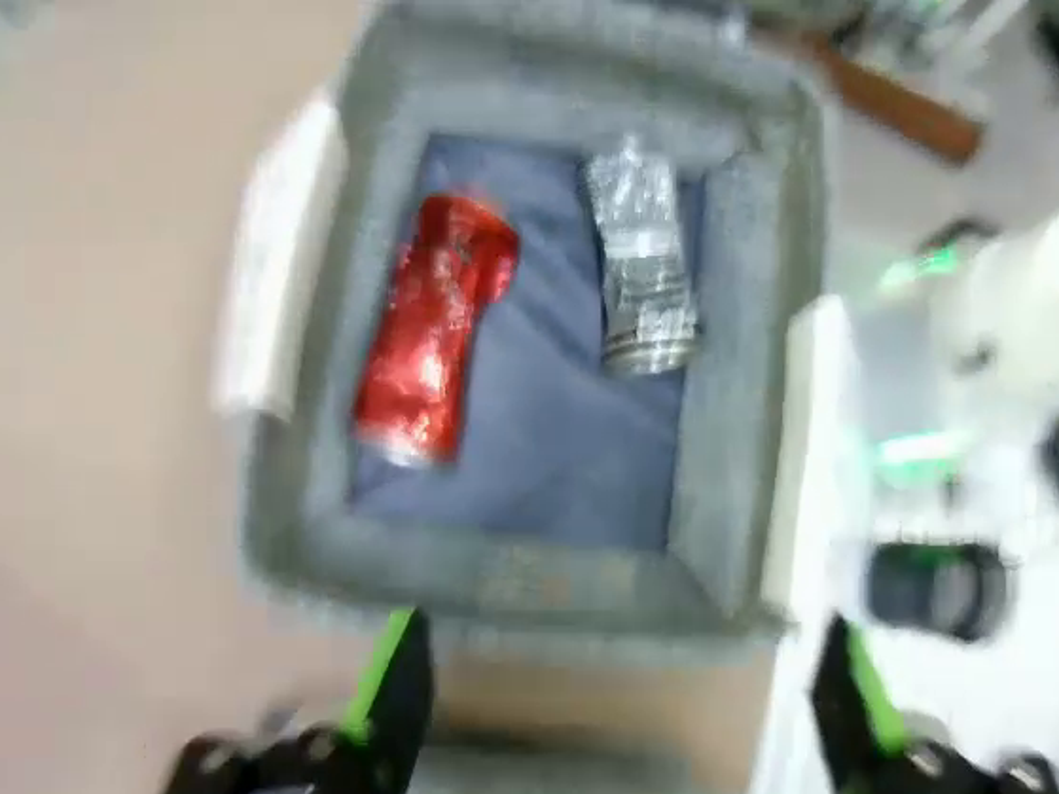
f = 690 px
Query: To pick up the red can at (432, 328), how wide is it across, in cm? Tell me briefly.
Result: Best guess: 4.2 centimeters.
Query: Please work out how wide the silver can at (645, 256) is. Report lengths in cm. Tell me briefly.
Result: The silver can at (645, 256): about 4.2 centimeters.
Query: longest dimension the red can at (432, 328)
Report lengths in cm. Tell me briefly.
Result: It measures roughly 12.9 centimeters.
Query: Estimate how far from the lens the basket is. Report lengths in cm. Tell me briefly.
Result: It's roughly 31.6 centimeters from the lens.
